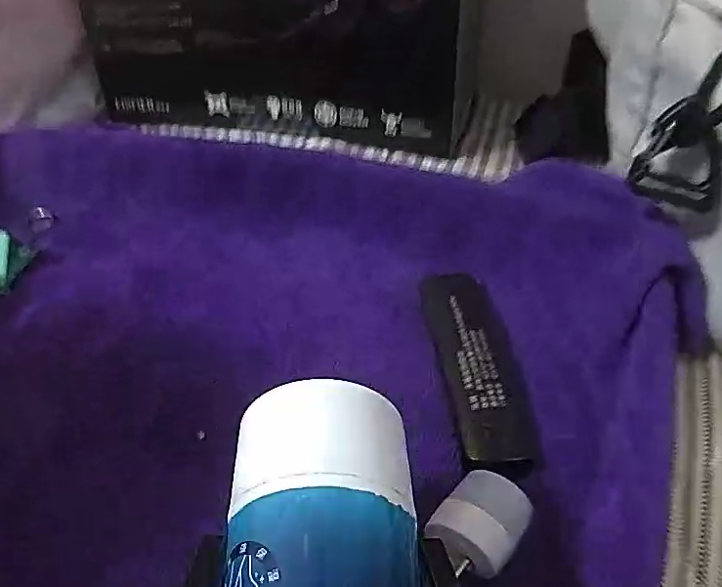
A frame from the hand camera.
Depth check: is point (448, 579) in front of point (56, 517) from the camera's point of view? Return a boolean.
true
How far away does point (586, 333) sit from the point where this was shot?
0.203m
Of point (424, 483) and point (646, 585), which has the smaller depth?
point (646, 585)
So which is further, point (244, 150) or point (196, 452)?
point (244, 150)
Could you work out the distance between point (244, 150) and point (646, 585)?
0.215m
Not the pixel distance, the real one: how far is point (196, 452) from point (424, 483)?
0.071m
